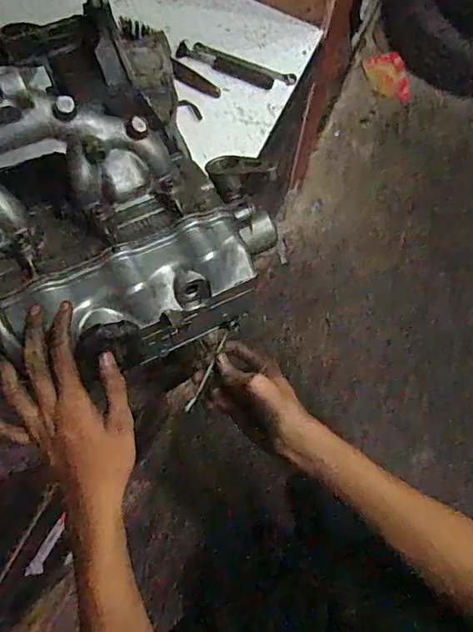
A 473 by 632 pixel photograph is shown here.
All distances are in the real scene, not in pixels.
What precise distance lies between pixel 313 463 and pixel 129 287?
23.9cm

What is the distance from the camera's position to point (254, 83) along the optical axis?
83.0 cm

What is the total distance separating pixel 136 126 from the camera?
0.425 metres

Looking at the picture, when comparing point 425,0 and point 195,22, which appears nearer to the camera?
point 195,22

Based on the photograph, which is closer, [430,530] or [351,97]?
[430,530]

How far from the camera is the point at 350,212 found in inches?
62.24

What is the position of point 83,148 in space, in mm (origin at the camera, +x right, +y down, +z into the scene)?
(-134, -146, 432)

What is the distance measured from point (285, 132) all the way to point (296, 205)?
0.364 meters

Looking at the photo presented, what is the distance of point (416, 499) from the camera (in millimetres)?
446

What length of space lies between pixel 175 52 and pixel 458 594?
0.844 m

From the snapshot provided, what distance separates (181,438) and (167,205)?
0.228m

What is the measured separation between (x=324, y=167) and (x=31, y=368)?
52.73 inches

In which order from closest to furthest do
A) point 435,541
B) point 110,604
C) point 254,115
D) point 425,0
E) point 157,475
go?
1. point 110,604
2. point 435,541
3. point 157,475
4. point 254,115
5. point 425,0

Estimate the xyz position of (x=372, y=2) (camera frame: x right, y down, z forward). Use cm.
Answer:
(39.2, -90.1, 141.9)

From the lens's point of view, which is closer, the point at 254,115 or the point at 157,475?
the point at 157,475

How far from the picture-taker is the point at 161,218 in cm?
46.8

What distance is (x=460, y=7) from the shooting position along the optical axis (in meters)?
1.415

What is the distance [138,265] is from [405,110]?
4.773ft

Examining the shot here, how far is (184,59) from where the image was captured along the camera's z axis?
82.9 cm

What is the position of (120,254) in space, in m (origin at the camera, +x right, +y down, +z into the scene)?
(-0.105, -0.055, 0.443)

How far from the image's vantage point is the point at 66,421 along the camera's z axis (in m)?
0.399

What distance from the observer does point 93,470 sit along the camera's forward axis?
0.393 metres

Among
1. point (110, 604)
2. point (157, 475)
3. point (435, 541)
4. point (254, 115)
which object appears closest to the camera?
point (110, 604)
